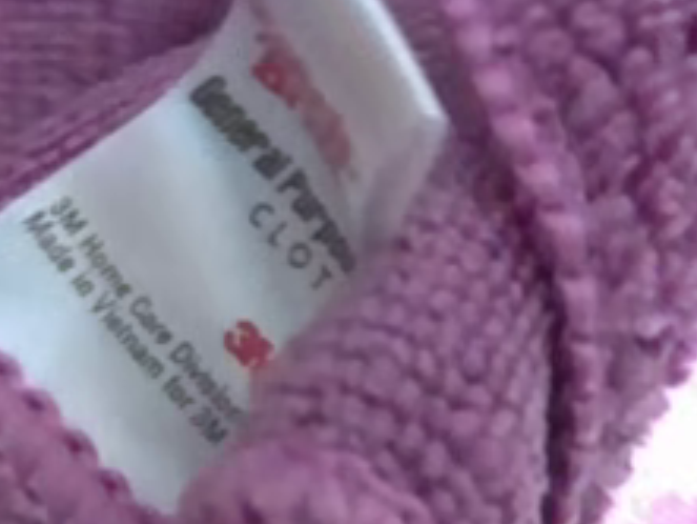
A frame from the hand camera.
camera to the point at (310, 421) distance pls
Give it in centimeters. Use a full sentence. The camera sees the point at (310, 421) at a depth of 6.3 cm.
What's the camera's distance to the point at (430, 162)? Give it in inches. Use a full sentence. The point at (430, 162) is at a depth of 2.9 in.
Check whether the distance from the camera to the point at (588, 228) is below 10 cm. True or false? true
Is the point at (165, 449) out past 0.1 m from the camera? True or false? false
